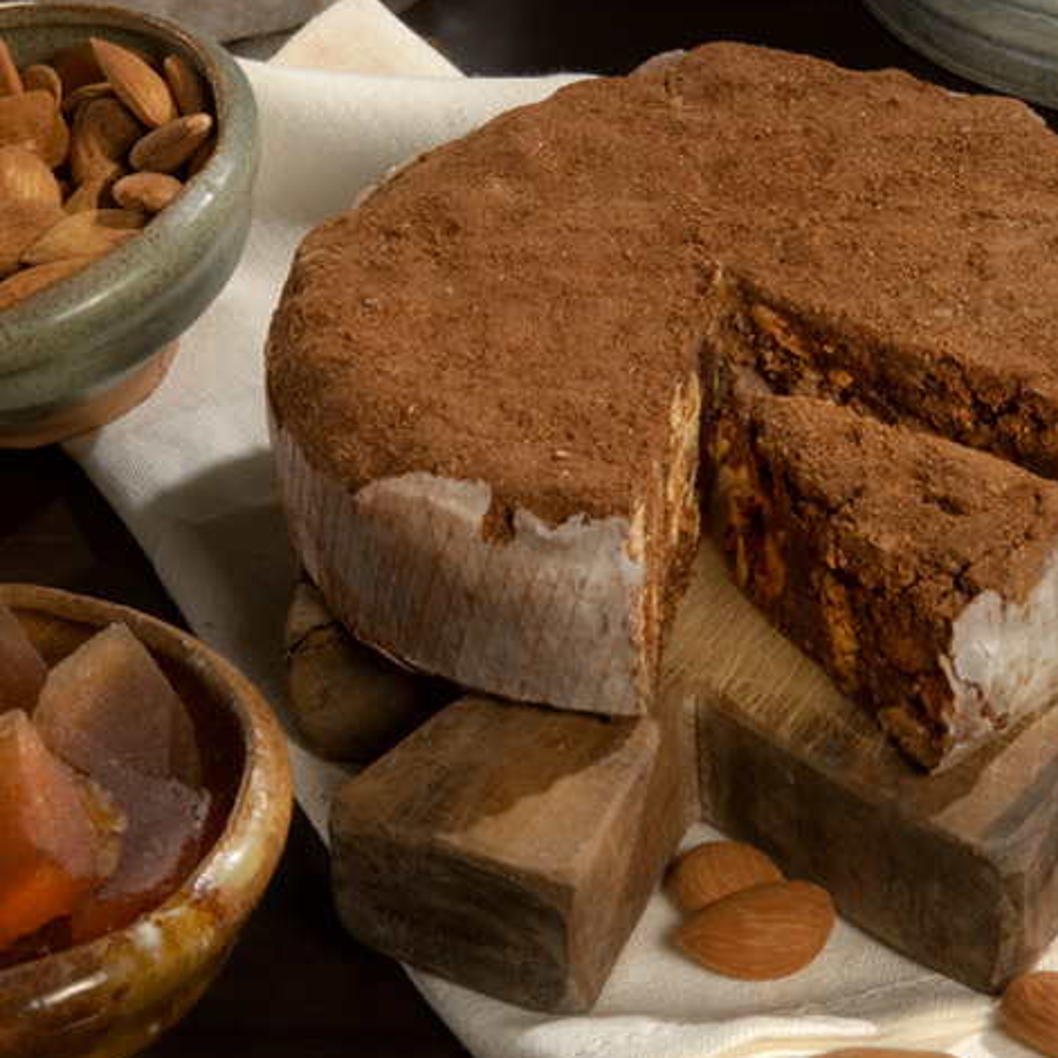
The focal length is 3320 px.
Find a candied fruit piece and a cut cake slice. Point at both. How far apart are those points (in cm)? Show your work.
Candied fruit piece: at (144, 850), depth ≈ 47.9 cm
Cut cake slice: at (913, 567), depth ≈ 51.4 cm
Offset across the image ≈ 12.0 cm
Depth offset = 51.4 - 47.9 = 3.5 cm
Total distance = √(offset across the image² + depth offset²) = √(12.0² + 3.5²) = 12.5 cm
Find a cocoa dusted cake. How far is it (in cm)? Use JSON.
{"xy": [679, 349], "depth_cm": 54.7}
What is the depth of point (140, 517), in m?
0.60
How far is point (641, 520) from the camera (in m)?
0.52
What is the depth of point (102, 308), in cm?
57.1
